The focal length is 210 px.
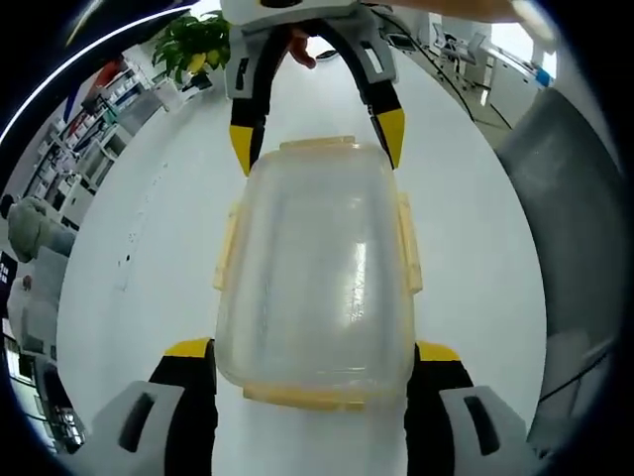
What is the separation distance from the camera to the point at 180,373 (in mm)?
61

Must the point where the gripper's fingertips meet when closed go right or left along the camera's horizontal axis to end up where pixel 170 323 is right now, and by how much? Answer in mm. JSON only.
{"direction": "left", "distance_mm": 165}

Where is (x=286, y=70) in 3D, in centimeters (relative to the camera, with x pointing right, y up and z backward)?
(-8.3, 52.6, -46.6)

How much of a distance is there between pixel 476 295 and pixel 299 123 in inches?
13.29

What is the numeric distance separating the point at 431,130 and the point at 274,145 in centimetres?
24.3

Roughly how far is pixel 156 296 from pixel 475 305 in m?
0.361

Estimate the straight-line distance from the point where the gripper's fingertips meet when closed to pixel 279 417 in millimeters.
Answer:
104

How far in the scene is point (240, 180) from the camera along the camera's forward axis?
0.261m

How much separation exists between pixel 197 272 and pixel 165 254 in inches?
2.95

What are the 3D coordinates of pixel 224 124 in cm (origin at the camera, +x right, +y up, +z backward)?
(-18.9, 25.3, -35.7)

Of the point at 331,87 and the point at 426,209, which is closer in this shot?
the point at 426,209

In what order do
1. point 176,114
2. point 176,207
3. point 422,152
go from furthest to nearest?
point 176,114 > point 176,207 > point 422,152

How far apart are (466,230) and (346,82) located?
399mm

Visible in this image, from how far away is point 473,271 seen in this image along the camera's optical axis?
159mm

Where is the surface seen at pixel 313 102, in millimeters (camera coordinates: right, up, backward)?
(-1, 268, -328)

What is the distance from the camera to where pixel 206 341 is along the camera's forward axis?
0.092 metres

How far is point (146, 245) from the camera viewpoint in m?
0.251

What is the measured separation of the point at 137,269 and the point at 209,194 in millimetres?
168

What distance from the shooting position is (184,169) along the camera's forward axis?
12.28 inches

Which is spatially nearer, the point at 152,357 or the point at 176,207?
the point at 152,357

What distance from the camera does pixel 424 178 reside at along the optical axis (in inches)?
8.38

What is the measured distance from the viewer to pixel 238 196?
9.77 inches

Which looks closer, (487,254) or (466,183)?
(487,254)

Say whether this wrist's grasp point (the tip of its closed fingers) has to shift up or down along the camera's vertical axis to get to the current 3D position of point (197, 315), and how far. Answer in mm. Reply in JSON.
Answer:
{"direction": "down", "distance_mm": 25}

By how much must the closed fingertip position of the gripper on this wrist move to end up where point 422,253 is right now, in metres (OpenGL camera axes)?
(0.104, 0.043, -0.053)

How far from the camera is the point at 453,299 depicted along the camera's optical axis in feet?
0.502

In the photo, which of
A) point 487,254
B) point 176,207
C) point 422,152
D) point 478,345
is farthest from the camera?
point 176,207
